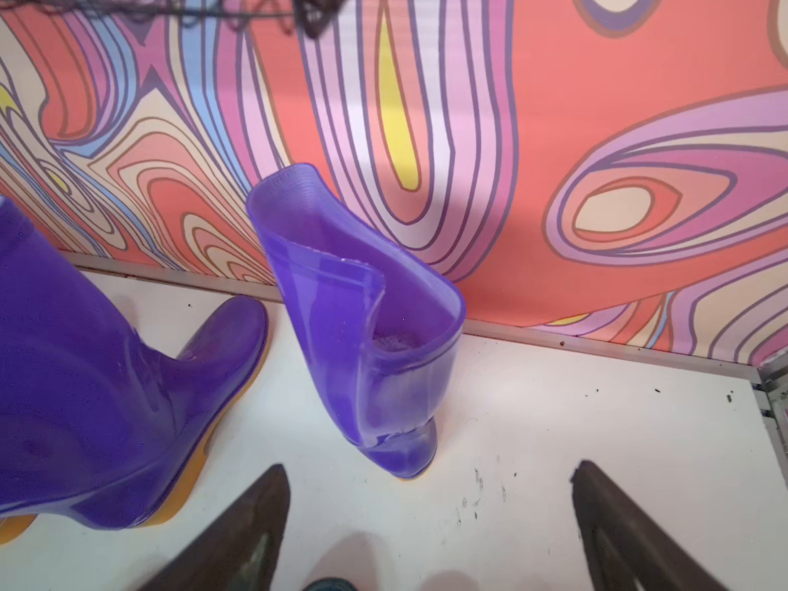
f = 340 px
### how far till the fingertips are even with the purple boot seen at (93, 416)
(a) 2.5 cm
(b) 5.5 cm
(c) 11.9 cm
c

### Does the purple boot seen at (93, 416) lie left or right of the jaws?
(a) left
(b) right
a

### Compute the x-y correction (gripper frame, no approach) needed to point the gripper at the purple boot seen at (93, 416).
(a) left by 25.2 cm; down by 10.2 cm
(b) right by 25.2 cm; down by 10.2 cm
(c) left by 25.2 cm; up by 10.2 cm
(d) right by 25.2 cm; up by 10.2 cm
a

